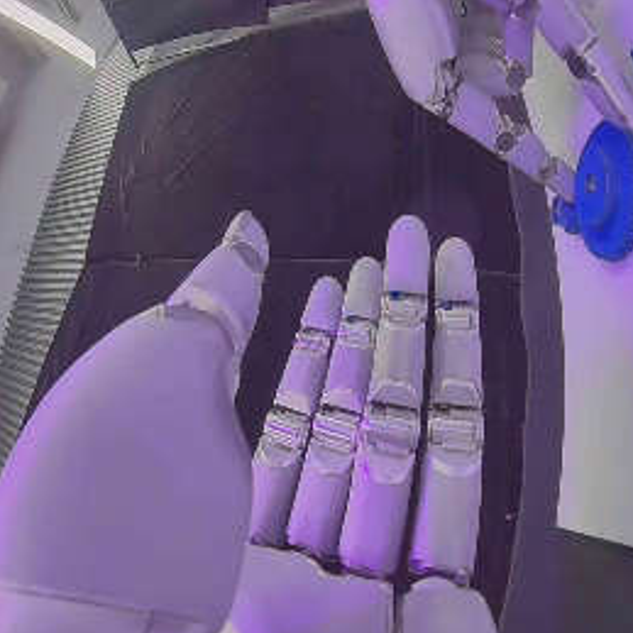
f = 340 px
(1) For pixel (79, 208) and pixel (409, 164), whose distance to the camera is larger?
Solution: Given pixel (79, 208) and pixel (409, 164), the farther one from the lens is pixel (79, 208).
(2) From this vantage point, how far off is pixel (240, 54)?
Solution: From where the picture was taken, pixel (240, 54) is about 106 centimeters away.
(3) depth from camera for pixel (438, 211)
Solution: Judging by eye, pixel (438, 211) is 75 centimeters from the camera.
